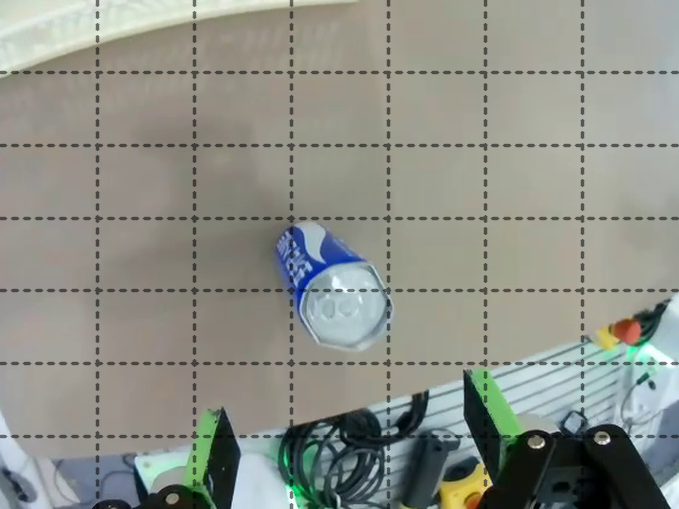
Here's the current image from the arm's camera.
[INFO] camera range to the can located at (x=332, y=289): 9 inches
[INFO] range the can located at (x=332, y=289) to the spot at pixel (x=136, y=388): 9 inches
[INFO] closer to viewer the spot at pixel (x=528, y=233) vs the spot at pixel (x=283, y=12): the spot at pixel (x=283, y=12)
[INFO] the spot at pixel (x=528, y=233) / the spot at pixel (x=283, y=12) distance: 12 inches
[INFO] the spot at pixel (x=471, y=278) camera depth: 16 inches
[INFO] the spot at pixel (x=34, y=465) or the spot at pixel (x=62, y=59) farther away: the spot at pixel (x=34, y=465)
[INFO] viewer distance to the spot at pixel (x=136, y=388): 13 inches
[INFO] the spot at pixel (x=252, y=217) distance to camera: 13 inches
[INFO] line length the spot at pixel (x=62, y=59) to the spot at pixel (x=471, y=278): 16 inches
